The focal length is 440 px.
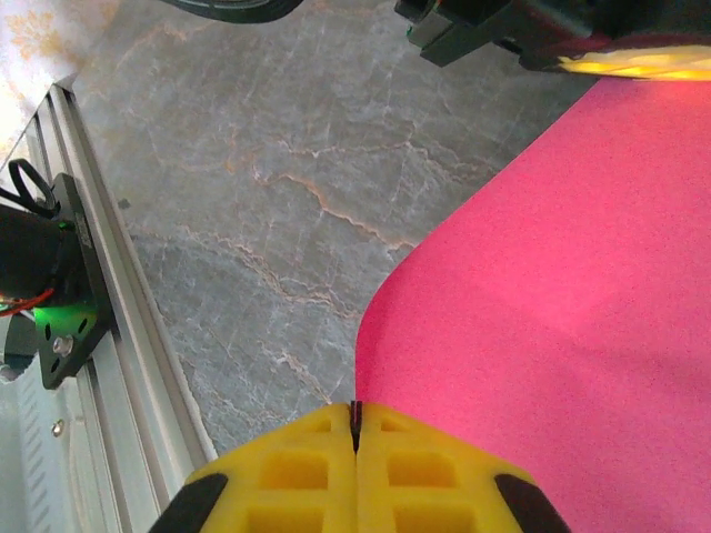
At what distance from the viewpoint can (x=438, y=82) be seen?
6.76 inches

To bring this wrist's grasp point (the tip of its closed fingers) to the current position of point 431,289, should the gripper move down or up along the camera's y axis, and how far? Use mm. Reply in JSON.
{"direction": "up", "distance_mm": 27}

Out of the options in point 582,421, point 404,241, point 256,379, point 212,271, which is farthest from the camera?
point 212,271

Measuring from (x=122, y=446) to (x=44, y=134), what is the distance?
0.413 meters

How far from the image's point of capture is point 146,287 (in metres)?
0.260

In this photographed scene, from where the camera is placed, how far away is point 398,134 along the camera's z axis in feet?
0.578

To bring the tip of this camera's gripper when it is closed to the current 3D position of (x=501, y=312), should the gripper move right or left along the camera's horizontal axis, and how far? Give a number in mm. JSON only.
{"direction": "right", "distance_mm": 41}

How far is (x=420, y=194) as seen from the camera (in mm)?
161

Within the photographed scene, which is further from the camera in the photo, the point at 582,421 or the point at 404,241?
the point at 404,241

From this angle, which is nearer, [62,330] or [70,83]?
[62,330]

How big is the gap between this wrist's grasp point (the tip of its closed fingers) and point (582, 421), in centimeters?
5.6

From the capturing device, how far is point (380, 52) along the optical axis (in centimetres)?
19.7

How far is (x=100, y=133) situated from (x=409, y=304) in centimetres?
36.4

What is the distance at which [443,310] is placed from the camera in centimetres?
13.7

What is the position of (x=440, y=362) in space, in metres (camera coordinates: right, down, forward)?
(0.025, 0.030, 0.132)

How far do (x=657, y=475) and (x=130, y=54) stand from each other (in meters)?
0.471

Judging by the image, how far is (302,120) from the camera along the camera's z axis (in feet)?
0.708

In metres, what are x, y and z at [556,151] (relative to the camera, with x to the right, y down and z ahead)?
(0.059, -0.034, 0.131)

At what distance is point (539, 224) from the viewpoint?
12.7cm

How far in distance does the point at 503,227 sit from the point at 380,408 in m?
0.073

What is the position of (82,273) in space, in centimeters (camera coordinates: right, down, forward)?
(-18.9, 0.7, 29.4)

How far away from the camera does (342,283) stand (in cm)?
17.1

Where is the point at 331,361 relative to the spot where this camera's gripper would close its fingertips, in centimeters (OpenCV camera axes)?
(-1.1, 0.2, 7.0)

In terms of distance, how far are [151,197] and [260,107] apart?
106mm

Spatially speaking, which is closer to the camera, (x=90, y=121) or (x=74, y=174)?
(x=74, y=174)

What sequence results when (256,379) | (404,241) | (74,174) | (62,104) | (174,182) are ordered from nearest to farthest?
(404,241)
(256,379)
(174,182)
(74,174)
(62,104)
